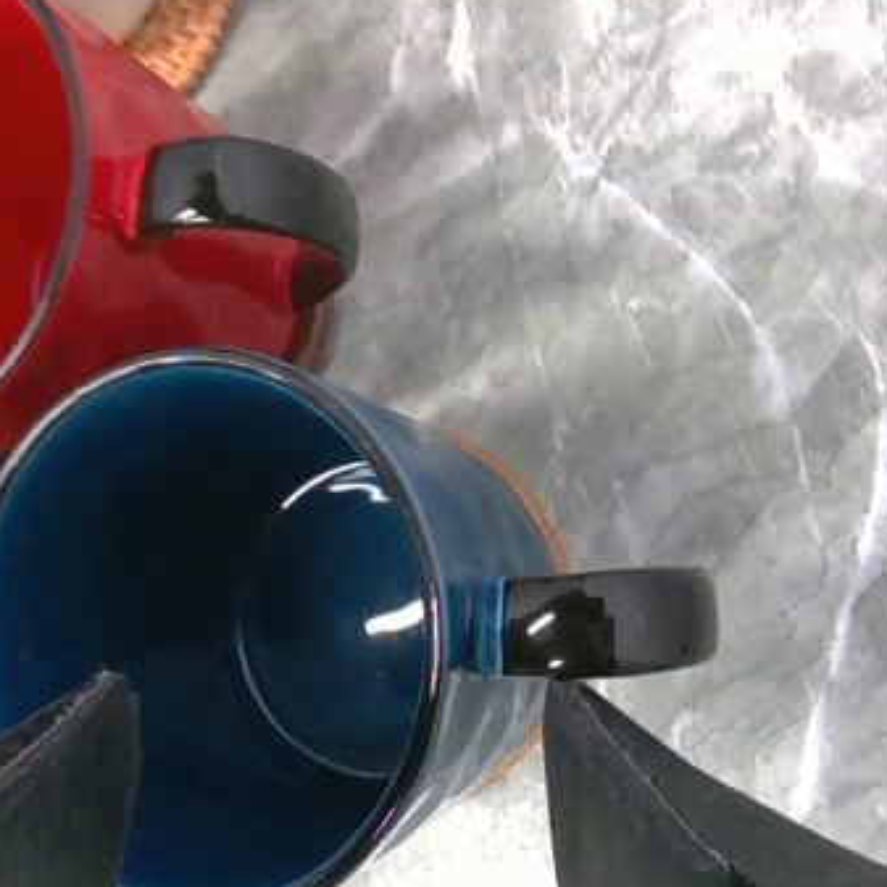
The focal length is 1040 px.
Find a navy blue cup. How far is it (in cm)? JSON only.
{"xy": [330, 601], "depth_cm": 23.2}
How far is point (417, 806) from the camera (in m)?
0.15
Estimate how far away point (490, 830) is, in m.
0.24
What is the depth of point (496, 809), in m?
0.24
